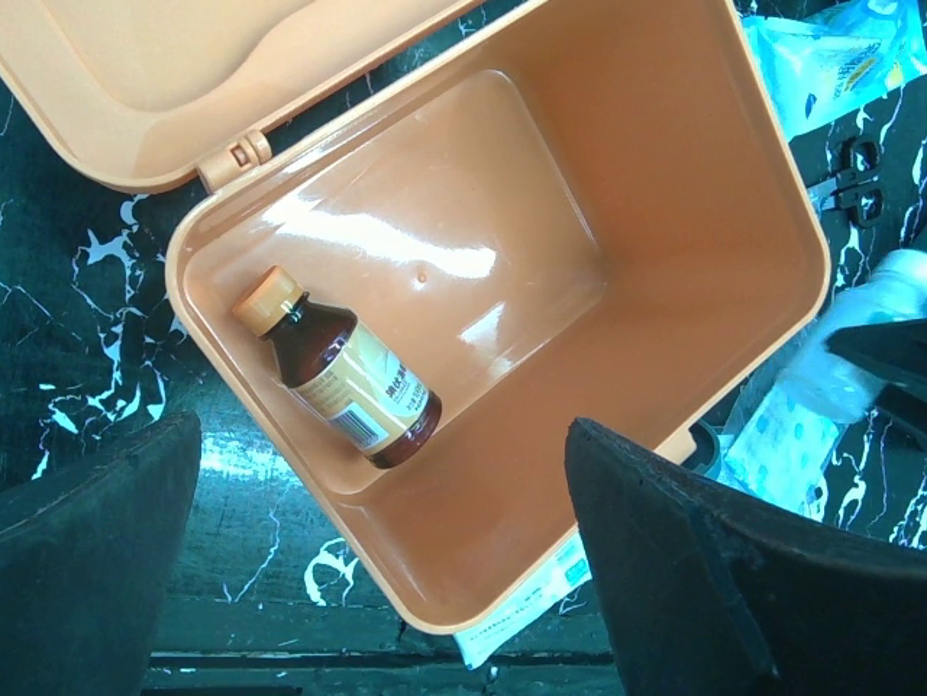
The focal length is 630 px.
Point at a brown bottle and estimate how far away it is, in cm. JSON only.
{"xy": [344, 373], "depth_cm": 26.2}
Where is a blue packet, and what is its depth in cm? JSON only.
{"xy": [833, 58], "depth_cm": 36.4}
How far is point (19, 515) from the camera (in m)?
0.084
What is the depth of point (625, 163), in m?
0.300
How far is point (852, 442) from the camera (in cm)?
45.0
